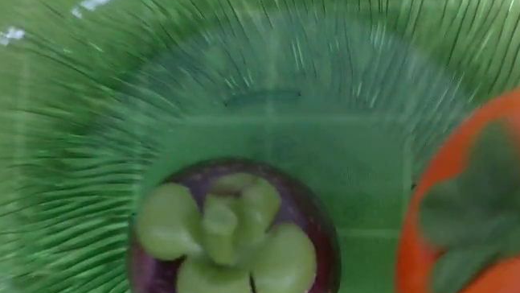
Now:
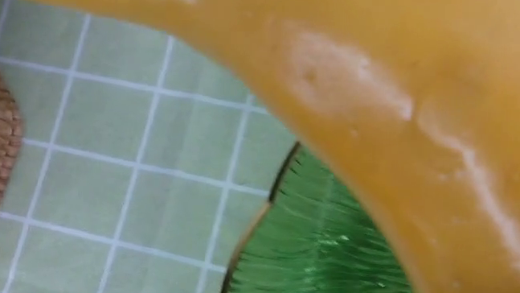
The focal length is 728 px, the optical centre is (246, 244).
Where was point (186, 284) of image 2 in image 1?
out of view
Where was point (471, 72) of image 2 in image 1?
out of view
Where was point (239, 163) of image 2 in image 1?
out of view
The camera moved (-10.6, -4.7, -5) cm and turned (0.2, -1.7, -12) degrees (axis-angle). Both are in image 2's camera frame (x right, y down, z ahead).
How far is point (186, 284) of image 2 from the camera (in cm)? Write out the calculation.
In image 1: out of view, so can't triangulate
Estimated depth ~ 34.4 cm
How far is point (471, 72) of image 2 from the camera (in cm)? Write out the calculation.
In image 1: out of view, so can't triangulate
Estimated depth ~ 7.3 cm
